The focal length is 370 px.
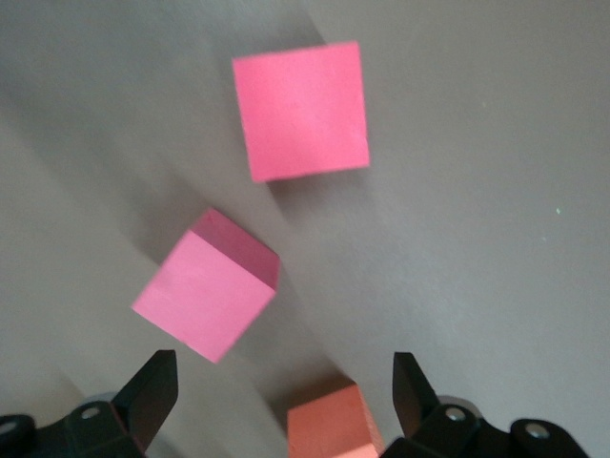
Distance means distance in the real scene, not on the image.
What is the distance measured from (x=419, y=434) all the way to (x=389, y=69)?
21.1 cm

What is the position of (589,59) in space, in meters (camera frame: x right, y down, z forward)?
(0.183, -0.113, 0.239)

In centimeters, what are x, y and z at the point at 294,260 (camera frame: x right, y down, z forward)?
(-1.0, 1.9, 26.6)

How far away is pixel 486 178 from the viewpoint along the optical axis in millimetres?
257

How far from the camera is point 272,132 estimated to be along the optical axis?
184 millimetres

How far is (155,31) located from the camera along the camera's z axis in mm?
221

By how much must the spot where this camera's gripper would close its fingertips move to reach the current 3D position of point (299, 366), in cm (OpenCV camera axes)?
(0.4, 4.3, 12.7)

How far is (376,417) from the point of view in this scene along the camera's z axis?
30.9 cm

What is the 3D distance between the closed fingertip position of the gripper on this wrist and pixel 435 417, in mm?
76

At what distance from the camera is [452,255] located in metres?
0.272

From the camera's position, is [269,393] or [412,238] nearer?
[412,238]

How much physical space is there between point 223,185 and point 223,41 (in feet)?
0.291

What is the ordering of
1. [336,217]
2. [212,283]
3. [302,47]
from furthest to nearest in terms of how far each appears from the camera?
[336,217] > [302,47] > [212,283]

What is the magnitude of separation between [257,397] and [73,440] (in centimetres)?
21.8

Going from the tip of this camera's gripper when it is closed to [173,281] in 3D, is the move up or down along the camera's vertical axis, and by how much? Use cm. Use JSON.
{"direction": "up", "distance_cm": 3.5}

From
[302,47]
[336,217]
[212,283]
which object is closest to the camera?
[212,283]

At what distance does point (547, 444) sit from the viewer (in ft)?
0.299

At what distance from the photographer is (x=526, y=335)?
0.294 metres

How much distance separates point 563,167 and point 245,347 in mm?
266

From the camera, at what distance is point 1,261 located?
0.838ft

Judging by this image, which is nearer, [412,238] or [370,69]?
[370,69]

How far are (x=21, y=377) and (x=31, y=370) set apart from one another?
0.41 inches

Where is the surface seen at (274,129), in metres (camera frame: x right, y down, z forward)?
(-0.017, -0.051, 0.183)

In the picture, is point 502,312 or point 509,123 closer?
point 509,123

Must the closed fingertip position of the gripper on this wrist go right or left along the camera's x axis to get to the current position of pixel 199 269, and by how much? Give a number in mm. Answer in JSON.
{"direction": "left", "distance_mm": 49}

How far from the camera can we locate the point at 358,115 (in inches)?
7.24

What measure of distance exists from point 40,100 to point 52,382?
0.208 meters
